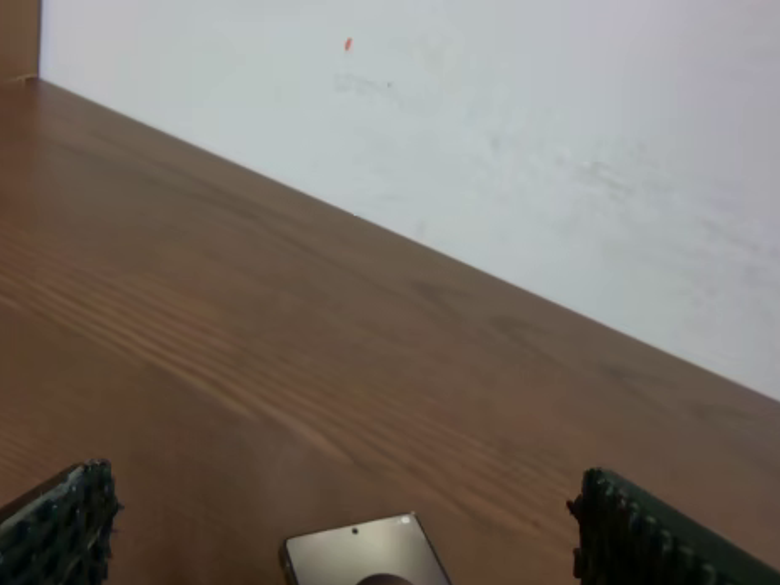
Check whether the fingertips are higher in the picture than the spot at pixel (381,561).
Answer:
yes
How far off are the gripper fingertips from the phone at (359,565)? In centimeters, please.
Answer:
18.3
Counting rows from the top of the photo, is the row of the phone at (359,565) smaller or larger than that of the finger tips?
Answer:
larger
